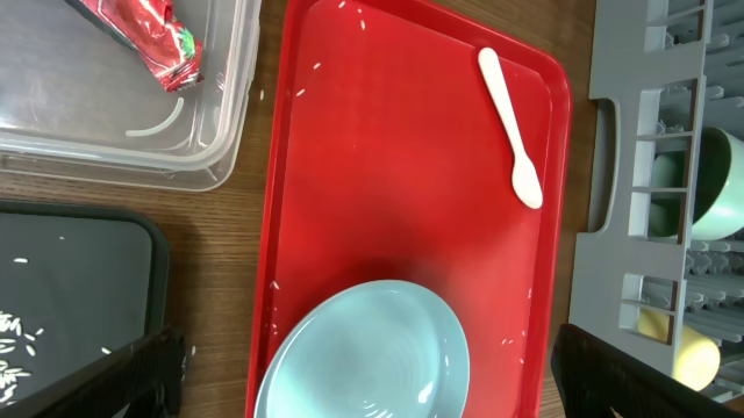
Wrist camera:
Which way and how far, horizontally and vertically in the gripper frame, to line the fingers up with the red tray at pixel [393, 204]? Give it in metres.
right: 0.017, down: 0.059

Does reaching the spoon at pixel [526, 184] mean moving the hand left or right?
right

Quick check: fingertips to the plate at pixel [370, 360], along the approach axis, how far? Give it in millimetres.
147

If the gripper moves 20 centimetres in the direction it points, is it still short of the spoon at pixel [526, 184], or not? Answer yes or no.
Yes

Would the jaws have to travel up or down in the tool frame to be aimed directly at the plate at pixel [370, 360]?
down

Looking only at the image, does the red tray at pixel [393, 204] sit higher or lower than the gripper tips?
Higher

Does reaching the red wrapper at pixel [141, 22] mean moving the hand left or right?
left

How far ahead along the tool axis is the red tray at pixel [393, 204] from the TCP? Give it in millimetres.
208

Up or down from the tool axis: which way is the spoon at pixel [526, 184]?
down

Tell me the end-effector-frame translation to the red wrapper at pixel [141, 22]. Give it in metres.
left: 0.126, up: 0.075, forward: 0.157

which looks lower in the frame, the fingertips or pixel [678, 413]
Pixel [678, 413]

